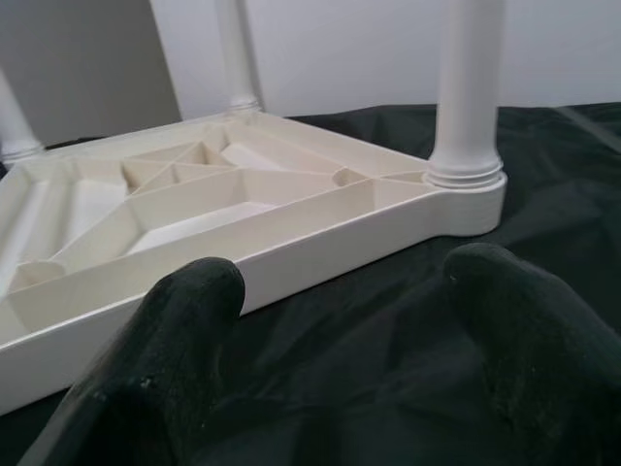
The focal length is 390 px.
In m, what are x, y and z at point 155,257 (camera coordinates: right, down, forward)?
(-0.090, 0.019, 0.233)

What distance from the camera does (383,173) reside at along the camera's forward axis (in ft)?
1.102

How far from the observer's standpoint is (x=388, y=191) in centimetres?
29.5

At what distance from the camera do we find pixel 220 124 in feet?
2.001

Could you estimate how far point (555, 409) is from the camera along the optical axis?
0.063 meters

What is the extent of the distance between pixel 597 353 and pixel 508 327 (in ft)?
0.056

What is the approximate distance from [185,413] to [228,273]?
0.032 meters

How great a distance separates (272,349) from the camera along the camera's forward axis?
0.629ft

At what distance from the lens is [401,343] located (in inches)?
7.31

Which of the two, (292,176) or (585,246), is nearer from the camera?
(585,246)

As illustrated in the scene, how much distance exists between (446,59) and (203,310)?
0.753ft

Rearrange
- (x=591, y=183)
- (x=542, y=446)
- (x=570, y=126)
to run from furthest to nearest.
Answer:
1. (x=570, y=126)
2. (x=591, y=183)
3. (x=542, y=446)

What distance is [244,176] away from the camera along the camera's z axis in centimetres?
36.4

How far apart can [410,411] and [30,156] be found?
0.553 m

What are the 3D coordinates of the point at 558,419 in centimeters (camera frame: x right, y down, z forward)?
(4.1, 3.1, 6.2)

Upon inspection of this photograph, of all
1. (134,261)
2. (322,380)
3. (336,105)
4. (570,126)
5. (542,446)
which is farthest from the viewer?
(336,105)

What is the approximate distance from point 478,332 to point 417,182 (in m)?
0.222

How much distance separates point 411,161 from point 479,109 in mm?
72

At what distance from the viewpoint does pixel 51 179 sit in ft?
1.583

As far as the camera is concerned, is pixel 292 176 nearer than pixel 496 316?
No

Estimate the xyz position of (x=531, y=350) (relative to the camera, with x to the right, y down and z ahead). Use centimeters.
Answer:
(4.0, 2.2, 6.9)

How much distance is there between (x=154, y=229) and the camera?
0.345 meters

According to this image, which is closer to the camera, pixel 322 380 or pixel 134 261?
pixel 322 380
